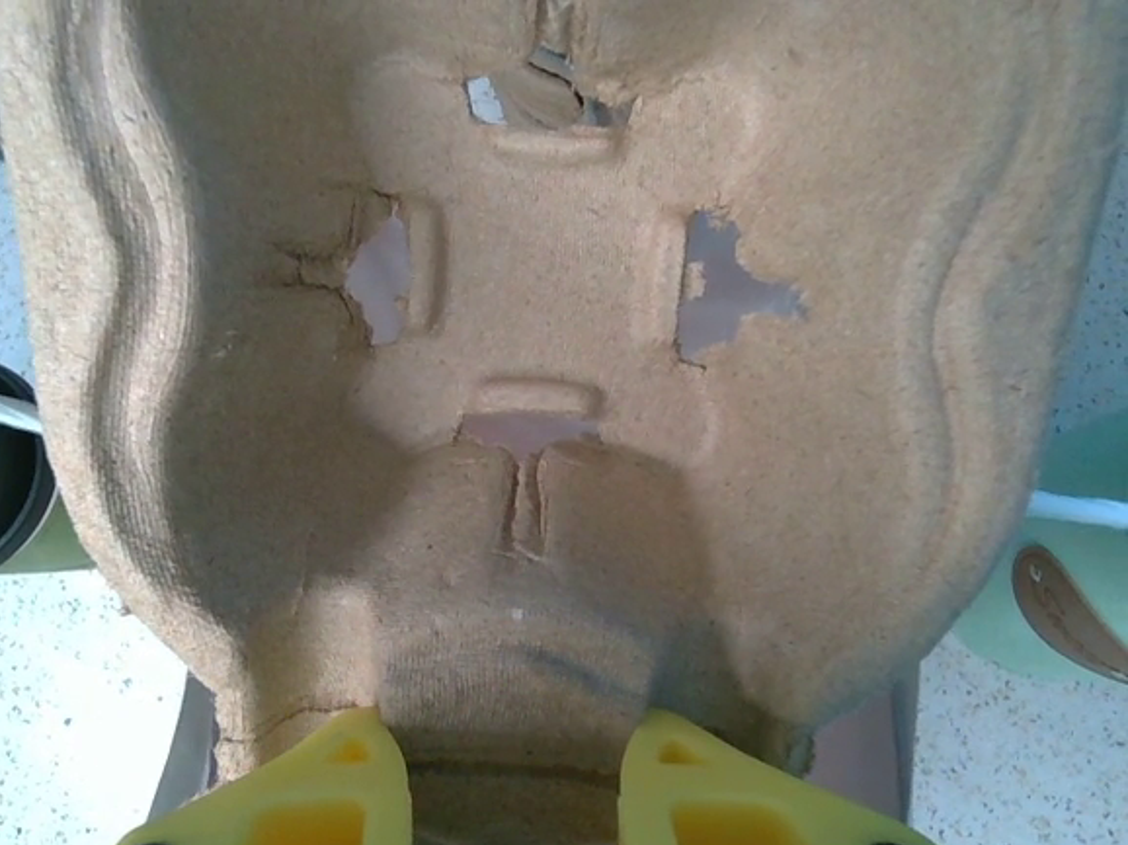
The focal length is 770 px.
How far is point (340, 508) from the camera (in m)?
0.10
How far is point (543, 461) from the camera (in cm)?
10.9
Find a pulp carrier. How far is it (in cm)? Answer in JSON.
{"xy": [543, 293], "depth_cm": 11.5}
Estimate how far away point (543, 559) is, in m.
0.09
